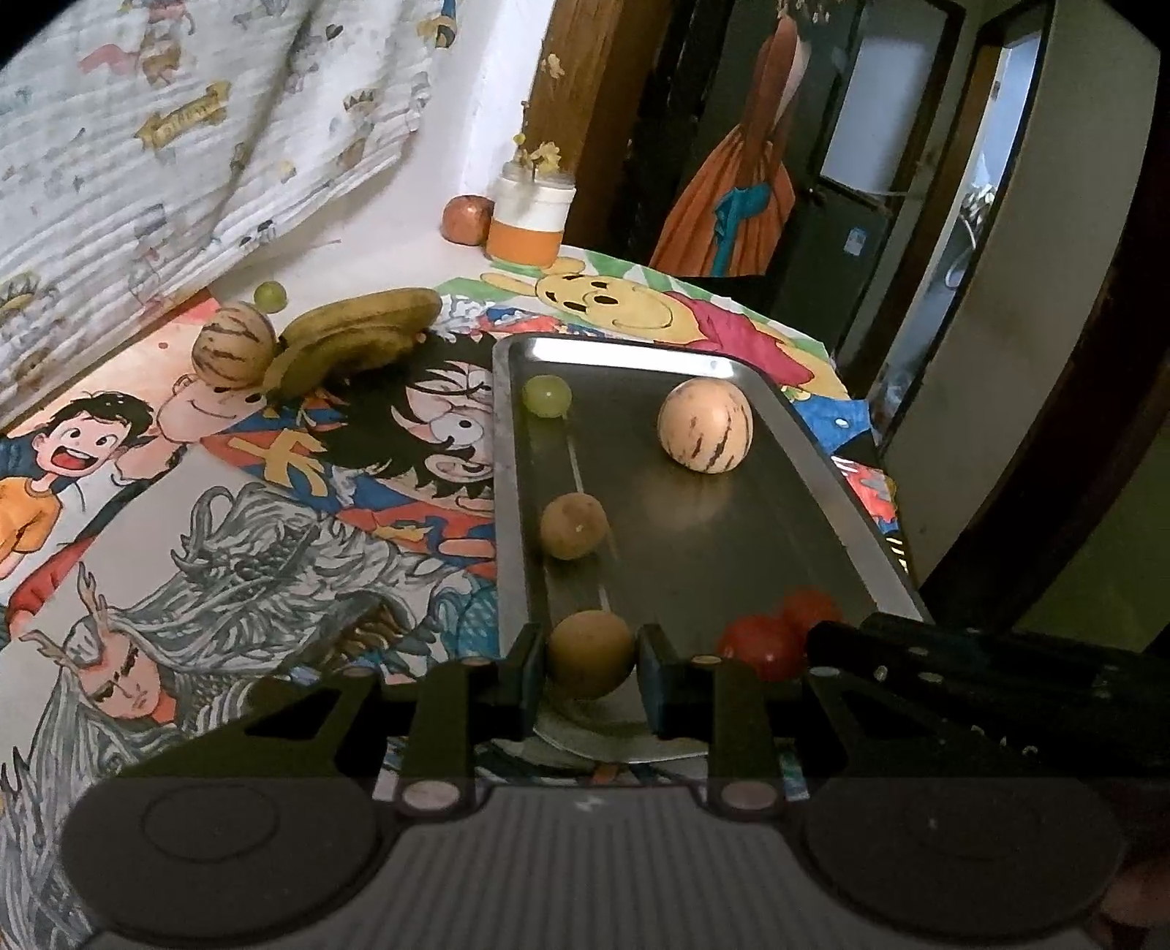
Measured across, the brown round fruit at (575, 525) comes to 2.8 cm.
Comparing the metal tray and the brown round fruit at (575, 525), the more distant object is the metal tray.
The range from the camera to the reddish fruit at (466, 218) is 53.4 cm.
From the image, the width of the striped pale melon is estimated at 5.3 cm.
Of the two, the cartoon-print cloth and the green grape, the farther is the green grape.
